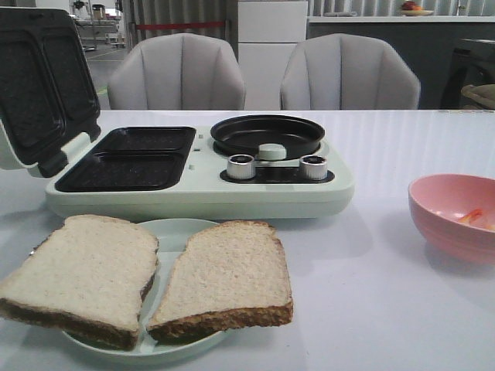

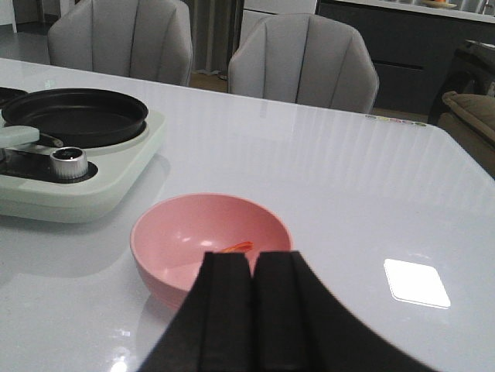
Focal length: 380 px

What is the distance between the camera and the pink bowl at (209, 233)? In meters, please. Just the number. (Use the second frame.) 0.368
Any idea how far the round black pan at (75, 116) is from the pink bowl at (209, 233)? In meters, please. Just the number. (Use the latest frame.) 0.277
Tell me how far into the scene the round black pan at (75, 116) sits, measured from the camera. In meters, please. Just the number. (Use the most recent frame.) 0.513
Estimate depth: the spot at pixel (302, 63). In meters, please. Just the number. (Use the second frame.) 1.291
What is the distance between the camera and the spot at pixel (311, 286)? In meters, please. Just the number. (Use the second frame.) 0.089
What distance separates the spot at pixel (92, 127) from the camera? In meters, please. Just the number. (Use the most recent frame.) 0.488
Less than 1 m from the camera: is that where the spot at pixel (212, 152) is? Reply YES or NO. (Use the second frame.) YES
